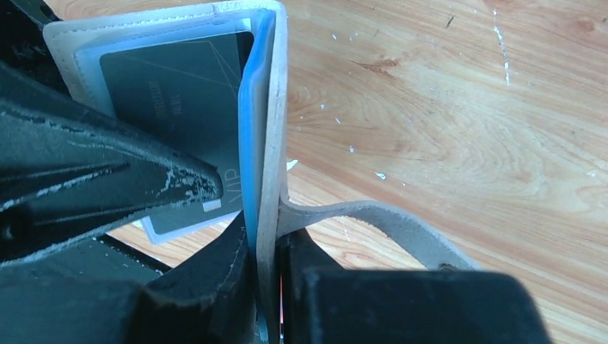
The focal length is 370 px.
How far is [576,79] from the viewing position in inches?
8.60

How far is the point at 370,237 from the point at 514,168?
0.100 m

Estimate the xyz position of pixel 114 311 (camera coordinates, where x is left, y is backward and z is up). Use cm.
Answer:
(1.7, -3.1, -1.2)

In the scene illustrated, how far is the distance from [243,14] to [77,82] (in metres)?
0.060

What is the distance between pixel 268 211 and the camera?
0.101 m

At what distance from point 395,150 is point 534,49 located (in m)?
0.098

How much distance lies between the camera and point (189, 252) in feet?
0.960

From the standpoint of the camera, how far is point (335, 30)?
0.239 m

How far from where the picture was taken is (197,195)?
13.9 cm

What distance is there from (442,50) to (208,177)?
0.171 m

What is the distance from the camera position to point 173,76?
128 mm

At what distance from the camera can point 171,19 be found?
12.1 centimetres

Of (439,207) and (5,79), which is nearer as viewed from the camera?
(5,79)

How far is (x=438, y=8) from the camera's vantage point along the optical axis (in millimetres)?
225

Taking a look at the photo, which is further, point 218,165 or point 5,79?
point 218,165

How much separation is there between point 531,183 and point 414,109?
85mm

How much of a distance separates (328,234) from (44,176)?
0.186 metres

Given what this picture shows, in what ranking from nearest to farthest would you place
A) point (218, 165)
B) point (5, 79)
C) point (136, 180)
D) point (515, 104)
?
point (5, 79)
point (136, 180)
point (218, 165)
point (515, 104)

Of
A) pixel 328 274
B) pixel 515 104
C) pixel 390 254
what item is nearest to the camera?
pixel 328 274

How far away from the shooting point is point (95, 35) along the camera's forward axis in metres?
0.113

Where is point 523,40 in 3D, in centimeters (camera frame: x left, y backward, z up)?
(-12.8, -22.0, 7.7)

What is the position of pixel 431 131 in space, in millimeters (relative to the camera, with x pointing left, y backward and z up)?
(-81, -239, 26)

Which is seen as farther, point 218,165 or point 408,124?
point 408,124
